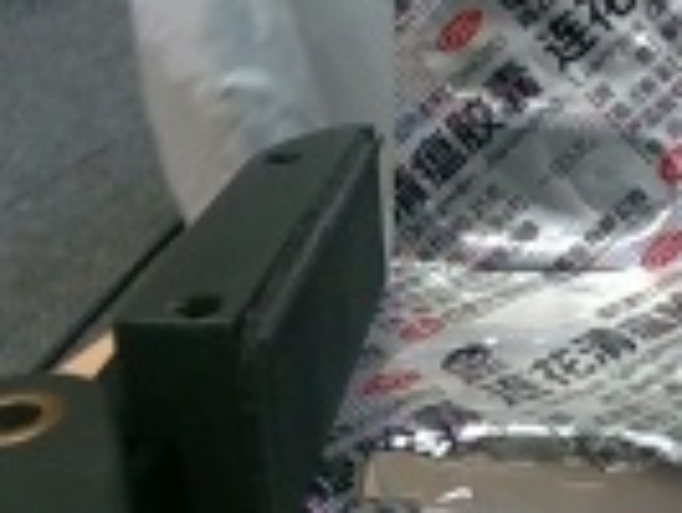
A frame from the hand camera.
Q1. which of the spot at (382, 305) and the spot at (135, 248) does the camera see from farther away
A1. spot at (135, 248)

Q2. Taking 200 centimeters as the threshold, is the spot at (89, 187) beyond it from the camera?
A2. No

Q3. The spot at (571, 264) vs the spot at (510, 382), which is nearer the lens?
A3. spot at (510, 382)

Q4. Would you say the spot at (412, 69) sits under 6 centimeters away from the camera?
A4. No

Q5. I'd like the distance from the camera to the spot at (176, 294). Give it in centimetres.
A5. 8.4

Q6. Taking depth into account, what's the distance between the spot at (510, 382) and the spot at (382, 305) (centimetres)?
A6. 2.3

